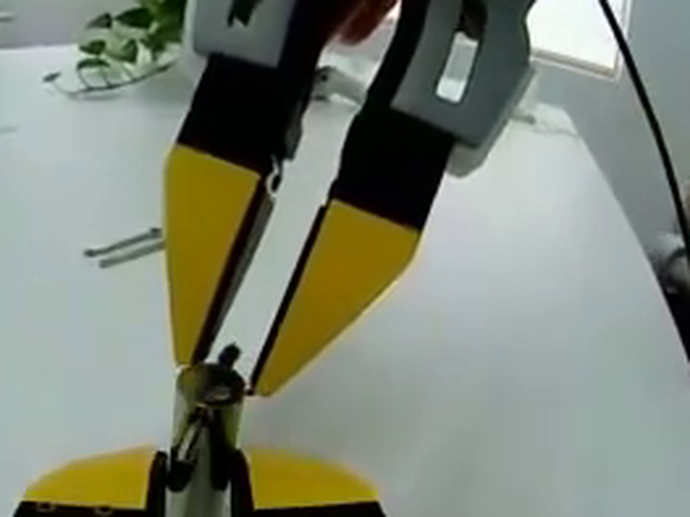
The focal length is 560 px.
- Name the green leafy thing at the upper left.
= A plant
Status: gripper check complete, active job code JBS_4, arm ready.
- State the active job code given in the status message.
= JBS_4
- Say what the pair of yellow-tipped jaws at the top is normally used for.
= Gripping and holding objects
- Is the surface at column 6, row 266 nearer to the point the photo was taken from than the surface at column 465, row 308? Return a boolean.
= true
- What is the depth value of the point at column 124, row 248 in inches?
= 11.0
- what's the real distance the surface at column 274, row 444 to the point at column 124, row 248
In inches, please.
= 6.1
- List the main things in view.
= Yellow-and-black gripper jaws, white table, green plant, small metal pieces, cylindrical object, black cable
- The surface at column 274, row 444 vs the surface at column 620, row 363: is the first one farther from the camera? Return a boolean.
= false
